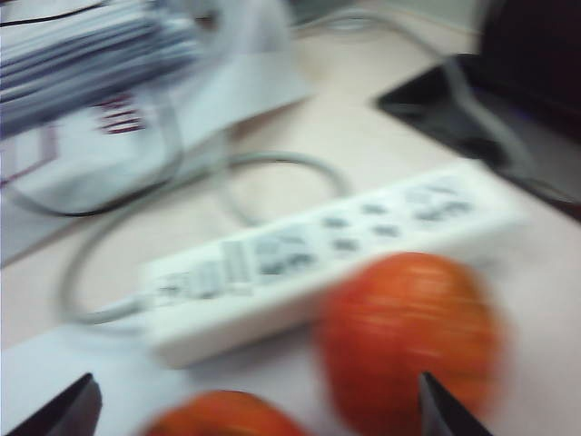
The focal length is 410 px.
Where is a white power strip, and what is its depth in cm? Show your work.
Pixel: (319, 254)
Opposite edges: (145, 322), (507, 192)
Size in pixels = sqrt((507 - 145)^2 + (322 - 192)^2) = 385 px
Physical size: about 20.0 cm
Distance from the camera = focal length * physical size / size in pixels = 410 * 20.0 / 385 = 21.3 cm
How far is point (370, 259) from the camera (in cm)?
20.7
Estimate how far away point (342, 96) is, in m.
0.374
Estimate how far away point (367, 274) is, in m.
0.166
